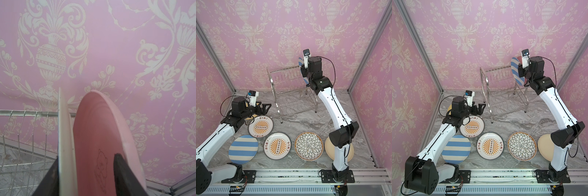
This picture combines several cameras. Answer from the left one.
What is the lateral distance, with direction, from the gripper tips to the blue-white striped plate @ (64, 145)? It comes to 1.6 centimetres to the left.
